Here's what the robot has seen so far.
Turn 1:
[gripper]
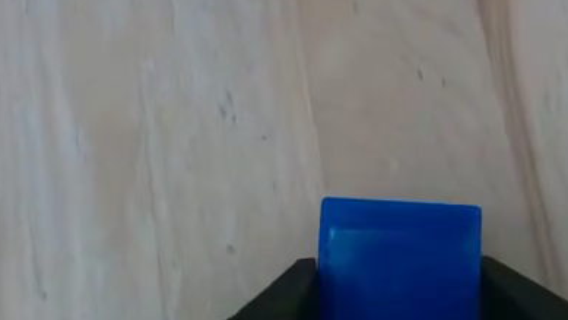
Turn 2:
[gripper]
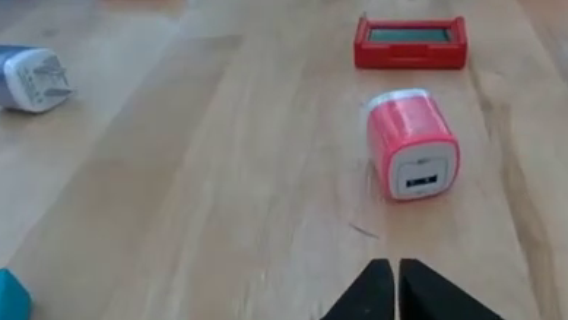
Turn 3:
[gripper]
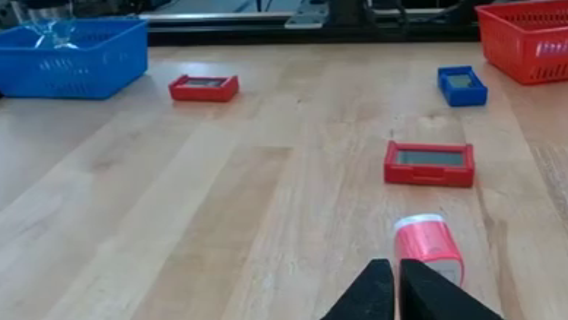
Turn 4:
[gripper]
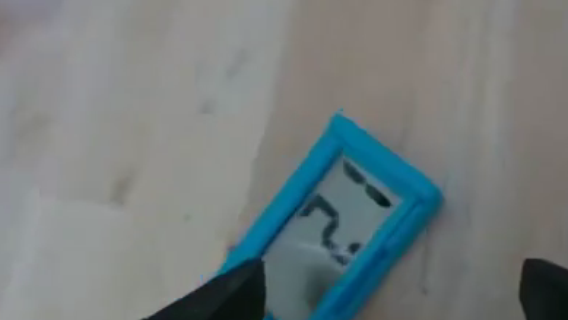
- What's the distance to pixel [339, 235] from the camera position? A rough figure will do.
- Looks like 120 mm.
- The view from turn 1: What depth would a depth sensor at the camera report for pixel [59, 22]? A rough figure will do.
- Looks like 140 mm.
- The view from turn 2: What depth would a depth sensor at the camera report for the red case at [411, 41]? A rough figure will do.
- It's 257 mm away.
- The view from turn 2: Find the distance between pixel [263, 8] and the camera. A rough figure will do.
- Its depth is about 361 mm.
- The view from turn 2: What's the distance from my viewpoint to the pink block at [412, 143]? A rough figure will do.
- About 164 mm from the camera.
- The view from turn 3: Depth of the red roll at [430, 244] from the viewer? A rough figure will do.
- Maybe 224 mm.
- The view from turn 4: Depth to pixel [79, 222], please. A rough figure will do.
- I'd estimate 178 mm.
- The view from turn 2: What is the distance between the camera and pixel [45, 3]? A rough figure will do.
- Roughly 426 mm.
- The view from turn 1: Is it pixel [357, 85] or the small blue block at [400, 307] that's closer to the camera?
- The small blue block at [400, 307] sits closer.
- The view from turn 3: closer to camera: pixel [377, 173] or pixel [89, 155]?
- Pixel [377, 173], by the look of it.
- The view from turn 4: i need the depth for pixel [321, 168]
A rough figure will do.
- Around 124 mm.
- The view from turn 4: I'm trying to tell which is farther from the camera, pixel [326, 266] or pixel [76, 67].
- Pixel [76, 67], by depth.
